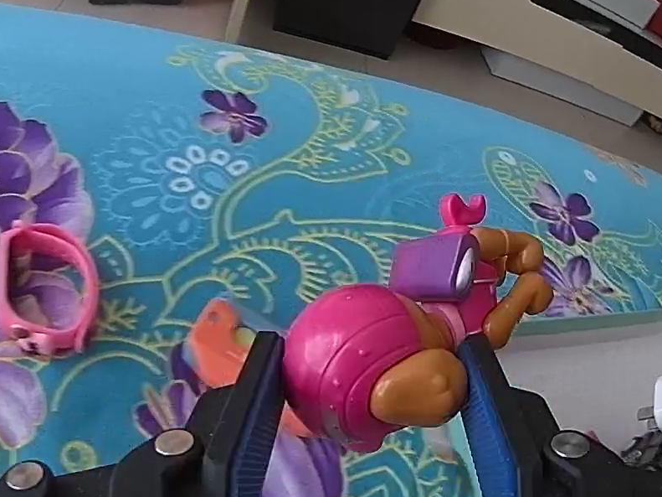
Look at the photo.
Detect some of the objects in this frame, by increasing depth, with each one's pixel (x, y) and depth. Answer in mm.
1. orange toy: [218, 344], 197 mm
2. white storage box: [515, 69], 1477 mm

